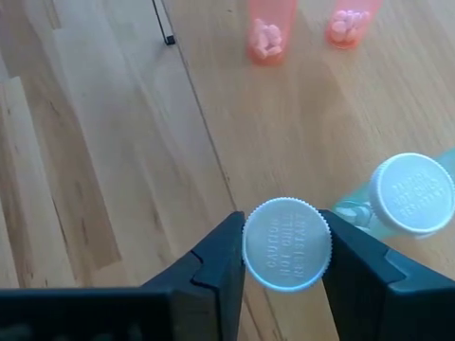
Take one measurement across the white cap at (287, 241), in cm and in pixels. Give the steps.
Real span ≈ 2.6 cm
Opposite edges: (287, 198), (287, 291)
Span in pixels = 291 − 198 = 93 px
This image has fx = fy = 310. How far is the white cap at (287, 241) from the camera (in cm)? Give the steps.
Distance = focal length × real span ÷ span in pixels = 310 × 2.6 ÷ 93 = 8.7 cm
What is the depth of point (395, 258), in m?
0.070
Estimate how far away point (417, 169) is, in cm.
9.9
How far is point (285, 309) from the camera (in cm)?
14.1
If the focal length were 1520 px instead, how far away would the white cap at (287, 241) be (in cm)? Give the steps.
Distance = focal length × real span ÷ span in pixels = 1520 × 2.6 ÷ 93 = 42.5 cm
